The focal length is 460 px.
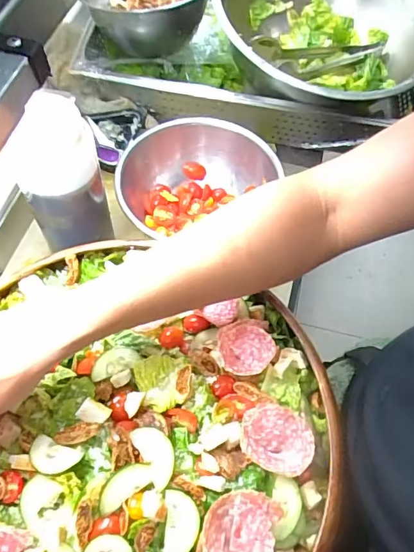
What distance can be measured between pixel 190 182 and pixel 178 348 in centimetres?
27.9

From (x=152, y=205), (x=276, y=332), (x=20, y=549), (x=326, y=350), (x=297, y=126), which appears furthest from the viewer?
(x=326, y=350)

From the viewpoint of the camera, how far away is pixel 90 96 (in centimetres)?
66.5

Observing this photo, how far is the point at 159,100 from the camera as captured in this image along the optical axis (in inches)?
25.63

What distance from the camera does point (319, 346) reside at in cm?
148.3

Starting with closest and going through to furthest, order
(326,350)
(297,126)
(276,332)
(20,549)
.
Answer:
(20,549) < (276,332) < (297,126) < (326,350)

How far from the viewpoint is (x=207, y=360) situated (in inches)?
16.54

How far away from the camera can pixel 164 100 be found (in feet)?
2.129

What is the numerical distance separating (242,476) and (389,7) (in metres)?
0.717

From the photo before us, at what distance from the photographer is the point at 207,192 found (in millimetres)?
620

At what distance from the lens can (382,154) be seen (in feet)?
1.032

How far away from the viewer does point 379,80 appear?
2.301ft

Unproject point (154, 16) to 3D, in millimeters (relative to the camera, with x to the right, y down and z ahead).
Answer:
(-69, -344, 601)

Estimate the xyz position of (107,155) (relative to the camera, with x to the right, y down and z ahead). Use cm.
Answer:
(-13.7, -16.6, 63.1)

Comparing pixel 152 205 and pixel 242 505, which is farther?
pixel 152 205

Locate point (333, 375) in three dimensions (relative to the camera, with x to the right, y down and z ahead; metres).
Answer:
(0.144, 0.113, 0.523)

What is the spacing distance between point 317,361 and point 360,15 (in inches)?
23.42

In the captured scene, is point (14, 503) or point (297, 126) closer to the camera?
point (14, 503)

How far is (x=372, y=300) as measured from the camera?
1.591 meters

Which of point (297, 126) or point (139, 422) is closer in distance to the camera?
point (139, 422)

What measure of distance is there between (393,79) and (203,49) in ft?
1.009

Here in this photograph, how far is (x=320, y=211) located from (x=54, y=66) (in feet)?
1.716

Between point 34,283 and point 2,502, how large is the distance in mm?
192
